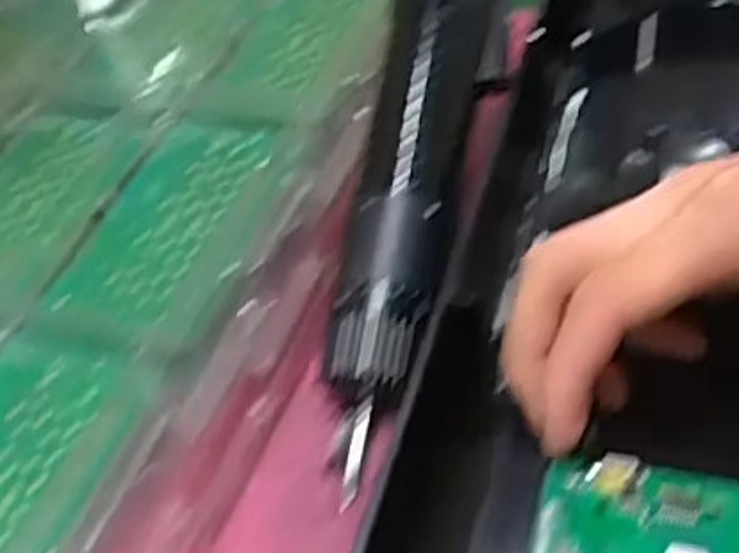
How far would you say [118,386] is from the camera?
0.308 metres

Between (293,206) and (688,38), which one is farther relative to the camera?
(688,38)

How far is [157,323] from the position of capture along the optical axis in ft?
1.062

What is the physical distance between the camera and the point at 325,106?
37.9 centimetres

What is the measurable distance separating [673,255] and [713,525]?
2.77 inches

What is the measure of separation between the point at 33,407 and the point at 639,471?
0.178 metres

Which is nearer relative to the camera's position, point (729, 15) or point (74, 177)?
point (74, 177)

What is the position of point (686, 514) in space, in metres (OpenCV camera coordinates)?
(0.082, 0.062, 0.272)

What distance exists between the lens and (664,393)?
30.8 centimetres

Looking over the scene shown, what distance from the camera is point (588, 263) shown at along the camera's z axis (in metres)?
0.286

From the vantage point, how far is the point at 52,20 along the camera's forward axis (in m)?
0.481

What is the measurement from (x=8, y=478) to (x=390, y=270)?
0.453 feet

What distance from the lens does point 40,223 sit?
1.226 feet

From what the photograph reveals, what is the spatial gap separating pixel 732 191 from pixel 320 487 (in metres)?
0.143

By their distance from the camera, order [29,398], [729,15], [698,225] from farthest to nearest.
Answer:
[729,15] > [29,398] > [698,225]

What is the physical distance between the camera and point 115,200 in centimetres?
37.1

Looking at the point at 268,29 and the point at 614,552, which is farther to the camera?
the point at 268,29

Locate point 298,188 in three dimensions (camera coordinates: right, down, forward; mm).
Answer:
(-24, -30, 339)

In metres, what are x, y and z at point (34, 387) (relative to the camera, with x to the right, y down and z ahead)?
(-0.104, 0.035, 0.309)

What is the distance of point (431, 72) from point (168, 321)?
0.121 metres

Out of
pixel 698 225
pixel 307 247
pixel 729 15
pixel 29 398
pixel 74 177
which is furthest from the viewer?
pixel 729 15

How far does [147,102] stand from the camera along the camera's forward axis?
41.6 centimetres

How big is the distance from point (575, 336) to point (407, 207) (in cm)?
7.3
